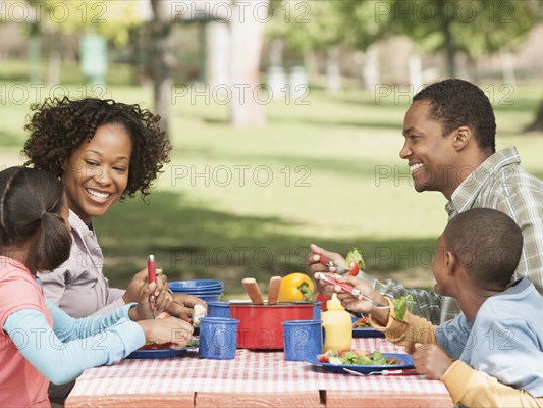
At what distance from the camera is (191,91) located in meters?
42.5

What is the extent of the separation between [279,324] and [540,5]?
30.8m

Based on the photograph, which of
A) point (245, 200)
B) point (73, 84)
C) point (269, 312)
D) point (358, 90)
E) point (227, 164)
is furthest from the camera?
point (358, 90)

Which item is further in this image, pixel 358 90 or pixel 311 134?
pixel 358 90

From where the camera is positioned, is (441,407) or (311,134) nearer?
(441,407)

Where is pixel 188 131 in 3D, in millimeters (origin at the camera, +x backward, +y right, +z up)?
(-28374, -2050, 1810)

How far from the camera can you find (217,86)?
4069 cm

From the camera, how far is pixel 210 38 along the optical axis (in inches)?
1781

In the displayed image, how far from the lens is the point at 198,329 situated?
4449 mm

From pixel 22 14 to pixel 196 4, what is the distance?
1453 centimetres

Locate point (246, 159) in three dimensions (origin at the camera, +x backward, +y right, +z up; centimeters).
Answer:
(-2178, -49, 85)

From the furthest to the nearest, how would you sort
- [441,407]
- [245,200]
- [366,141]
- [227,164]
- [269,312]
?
[366,141]
[227,164]
[245,200]
[269,312]
[441,407]

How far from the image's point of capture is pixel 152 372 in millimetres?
3588

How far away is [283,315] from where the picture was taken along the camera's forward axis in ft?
13.2

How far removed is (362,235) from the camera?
13782 millimetres

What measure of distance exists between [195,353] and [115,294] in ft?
4.03

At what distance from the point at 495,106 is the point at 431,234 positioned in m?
29.7

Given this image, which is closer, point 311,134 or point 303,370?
point 303,370

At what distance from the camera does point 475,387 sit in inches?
132

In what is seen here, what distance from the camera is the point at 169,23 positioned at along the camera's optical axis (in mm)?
22312

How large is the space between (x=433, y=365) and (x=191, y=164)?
1748 centimetres

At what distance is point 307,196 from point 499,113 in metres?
20.4

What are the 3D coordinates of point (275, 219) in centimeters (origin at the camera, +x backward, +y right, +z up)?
(-1515, 5, -21)
